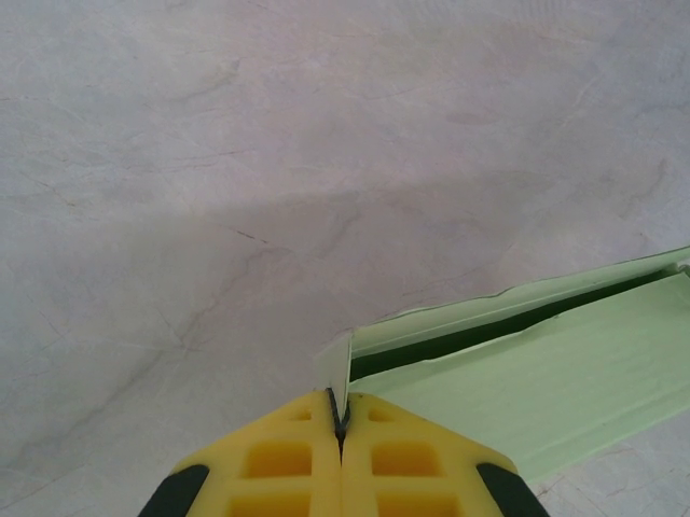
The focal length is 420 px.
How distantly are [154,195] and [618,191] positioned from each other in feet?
1.076

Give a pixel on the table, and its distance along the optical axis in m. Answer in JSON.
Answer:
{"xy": [216, 162], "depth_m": 0.252}

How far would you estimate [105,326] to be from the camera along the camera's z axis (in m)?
0.197

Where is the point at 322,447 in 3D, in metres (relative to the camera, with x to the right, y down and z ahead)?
(-0.003, 0.030, 0.067)

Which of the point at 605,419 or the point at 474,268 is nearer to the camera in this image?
the point at 605,419

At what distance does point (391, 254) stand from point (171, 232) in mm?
123

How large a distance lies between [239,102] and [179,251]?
0.115 meters

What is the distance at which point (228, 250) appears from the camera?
0.749ft

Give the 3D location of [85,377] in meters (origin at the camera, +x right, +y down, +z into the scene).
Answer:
(-0.112, 0.052, 0.186)

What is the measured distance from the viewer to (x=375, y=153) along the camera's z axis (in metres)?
0.284

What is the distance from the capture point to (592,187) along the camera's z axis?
12.44 inches

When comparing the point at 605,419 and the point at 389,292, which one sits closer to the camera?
the point at 605,419

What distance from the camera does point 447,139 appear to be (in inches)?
12.01

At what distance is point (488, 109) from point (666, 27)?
309 mm

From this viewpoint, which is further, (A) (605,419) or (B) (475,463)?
(A) (605,419)

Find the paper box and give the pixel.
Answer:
(539, 382)

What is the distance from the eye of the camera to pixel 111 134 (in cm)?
24.6

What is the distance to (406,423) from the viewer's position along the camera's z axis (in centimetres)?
7.5

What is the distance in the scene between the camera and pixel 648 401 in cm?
12.4
